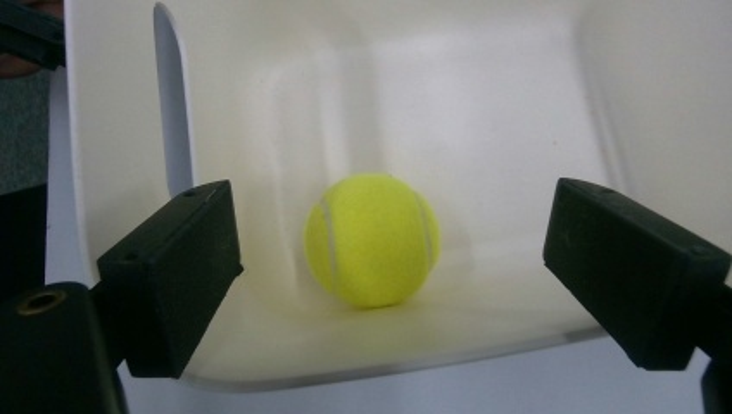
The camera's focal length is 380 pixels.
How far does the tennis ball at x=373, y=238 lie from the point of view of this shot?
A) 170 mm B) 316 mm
A
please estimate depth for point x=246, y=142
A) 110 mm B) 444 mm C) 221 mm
C
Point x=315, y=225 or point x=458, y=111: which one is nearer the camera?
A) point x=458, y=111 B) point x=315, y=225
B
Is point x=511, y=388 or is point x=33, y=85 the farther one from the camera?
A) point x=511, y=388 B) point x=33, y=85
B
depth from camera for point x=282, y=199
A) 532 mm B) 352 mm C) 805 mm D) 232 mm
D
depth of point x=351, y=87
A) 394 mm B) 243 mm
B
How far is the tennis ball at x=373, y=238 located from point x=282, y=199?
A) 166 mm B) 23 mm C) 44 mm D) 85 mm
D
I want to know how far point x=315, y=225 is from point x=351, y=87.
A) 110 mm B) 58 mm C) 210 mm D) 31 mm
A
